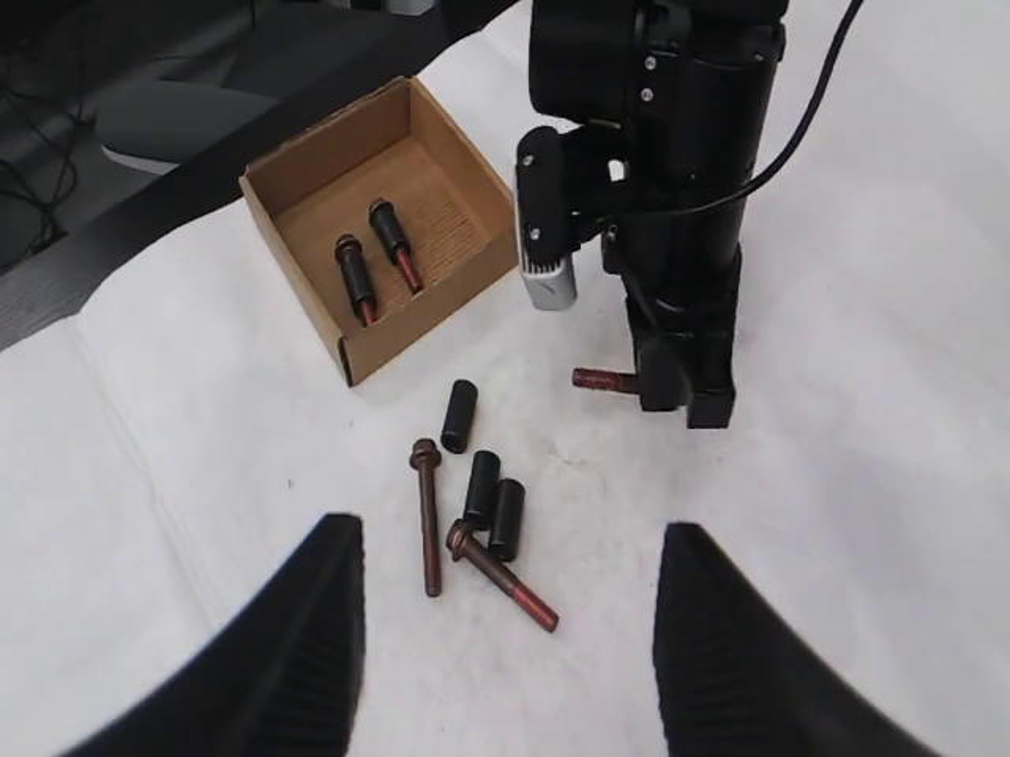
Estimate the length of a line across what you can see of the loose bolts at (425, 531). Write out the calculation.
True size ~ 8.0 cm
Edges: (425, 439), (425, 592)
Apparent size = 592 - 439 = 153 px
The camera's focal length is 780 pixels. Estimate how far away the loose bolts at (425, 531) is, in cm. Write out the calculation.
Distance from the camera = focal length * true size / apparent size = 780 * 8.0 / 153 = 40.8 cm
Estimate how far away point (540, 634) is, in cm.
36.4
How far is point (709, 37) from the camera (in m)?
0.262
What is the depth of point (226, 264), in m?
0.510
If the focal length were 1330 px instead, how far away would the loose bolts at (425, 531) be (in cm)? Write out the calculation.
Distance from the camera = focal length * true size / apparent size = 1330 * 8.0 / 153 = 69.5 cm
